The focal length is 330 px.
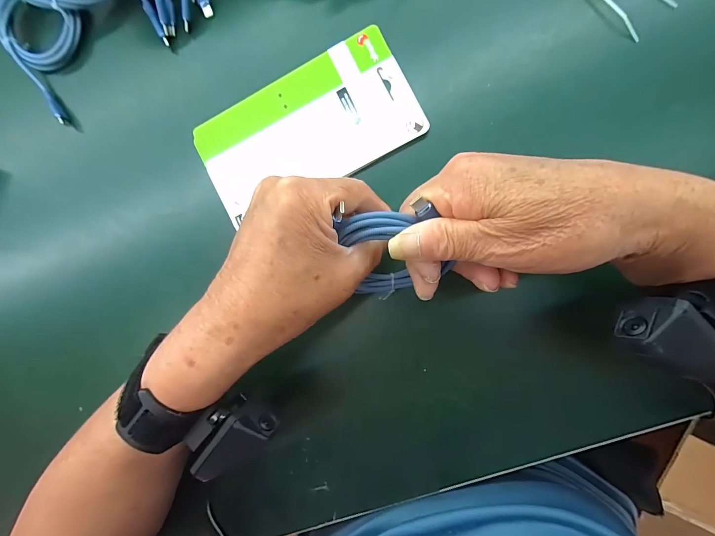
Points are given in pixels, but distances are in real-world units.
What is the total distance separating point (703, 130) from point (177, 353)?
15.17 inches

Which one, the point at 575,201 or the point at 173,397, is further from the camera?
the point at 173,397

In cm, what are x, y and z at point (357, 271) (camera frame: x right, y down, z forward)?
(0.0, 0.2, 19.9)

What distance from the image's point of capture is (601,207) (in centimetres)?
14.7

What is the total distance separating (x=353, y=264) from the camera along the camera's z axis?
0.645ft

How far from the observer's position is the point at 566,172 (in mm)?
154

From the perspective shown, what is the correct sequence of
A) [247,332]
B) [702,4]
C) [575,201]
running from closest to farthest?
1. [575,201]
2. [247,332]
3. [702,4]

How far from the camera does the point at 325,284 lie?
18.5 cm

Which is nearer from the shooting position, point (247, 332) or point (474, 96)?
point (247, 332)

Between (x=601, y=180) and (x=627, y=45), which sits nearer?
(x=601, y=180)

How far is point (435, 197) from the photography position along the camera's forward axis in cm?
17.8

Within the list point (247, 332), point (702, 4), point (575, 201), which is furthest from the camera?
point (702, 4)

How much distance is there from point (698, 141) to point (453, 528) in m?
0.331

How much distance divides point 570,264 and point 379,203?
0.367ft

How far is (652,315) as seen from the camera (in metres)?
0.164

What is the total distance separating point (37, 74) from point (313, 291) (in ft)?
1.189

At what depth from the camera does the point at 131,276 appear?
0.495m

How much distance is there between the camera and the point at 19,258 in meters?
0.361

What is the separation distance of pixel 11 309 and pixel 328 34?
0.455 metres

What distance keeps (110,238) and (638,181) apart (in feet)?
1.827

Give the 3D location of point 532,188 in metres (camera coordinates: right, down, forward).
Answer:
(0.082, -0.037, 0.153)

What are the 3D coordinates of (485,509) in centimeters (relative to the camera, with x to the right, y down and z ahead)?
(9.1, 17.2, 23.3)

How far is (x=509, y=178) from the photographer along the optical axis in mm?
159
